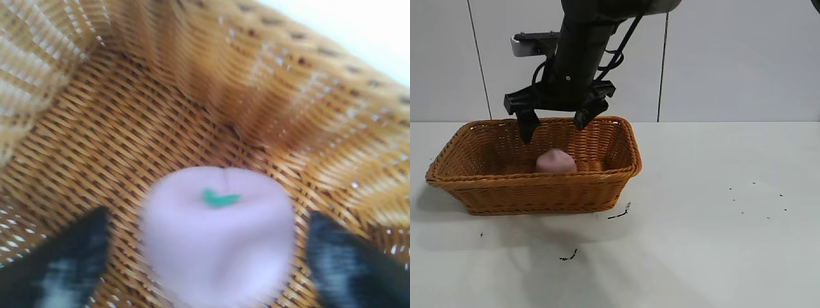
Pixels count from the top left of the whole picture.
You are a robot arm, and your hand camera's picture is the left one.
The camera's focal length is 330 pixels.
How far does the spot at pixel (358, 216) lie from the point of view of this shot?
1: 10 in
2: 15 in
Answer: 1: 10 in
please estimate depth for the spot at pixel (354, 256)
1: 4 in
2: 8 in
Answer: 1: 4 in
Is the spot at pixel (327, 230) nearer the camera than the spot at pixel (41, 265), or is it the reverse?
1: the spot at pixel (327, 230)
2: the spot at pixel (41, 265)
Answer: 2: the spot at pixel (41, 265)
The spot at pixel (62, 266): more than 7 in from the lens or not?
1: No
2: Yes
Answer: 1: No
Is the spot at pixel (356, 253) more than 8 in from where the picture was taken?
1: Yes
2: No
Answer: 2: No
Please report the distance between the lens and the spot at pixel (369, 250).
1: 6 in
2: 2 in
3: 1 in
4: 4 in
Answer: 4: 4 in
